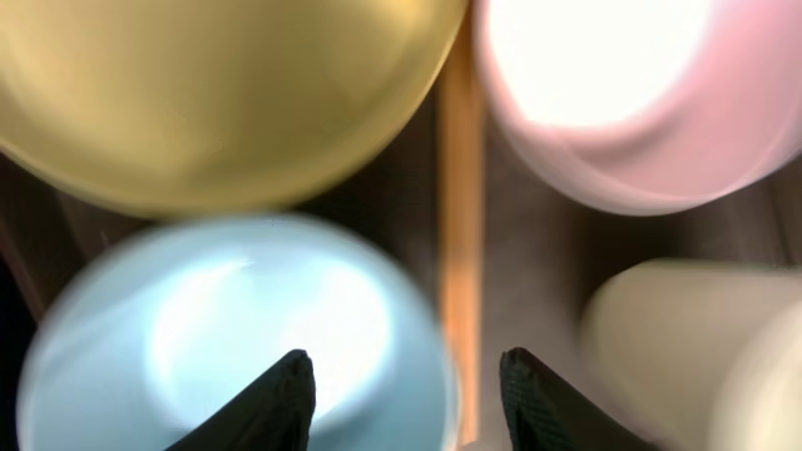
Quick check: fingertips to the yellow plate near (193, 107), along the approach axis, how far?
83 millimeters
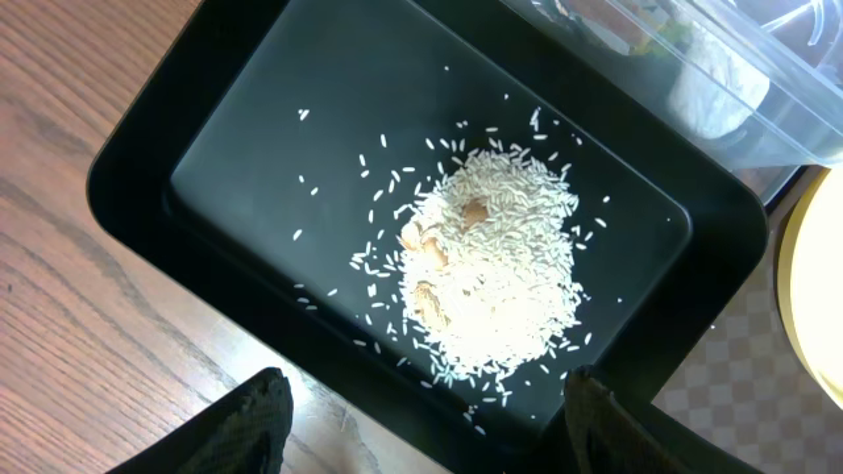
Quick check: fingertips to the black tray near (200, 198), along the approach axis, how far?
142 millimeters
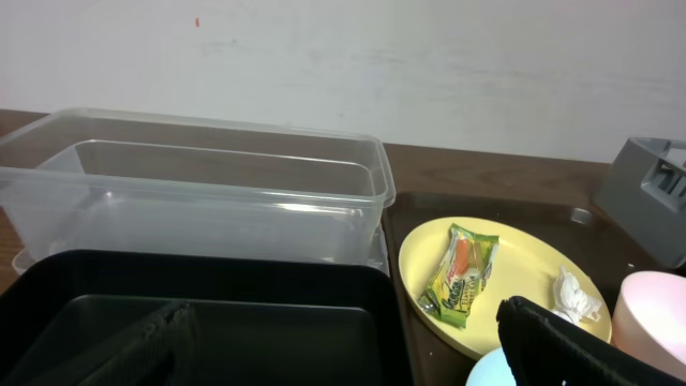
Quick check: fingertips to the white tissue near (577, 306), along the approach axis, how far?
150 millimeters
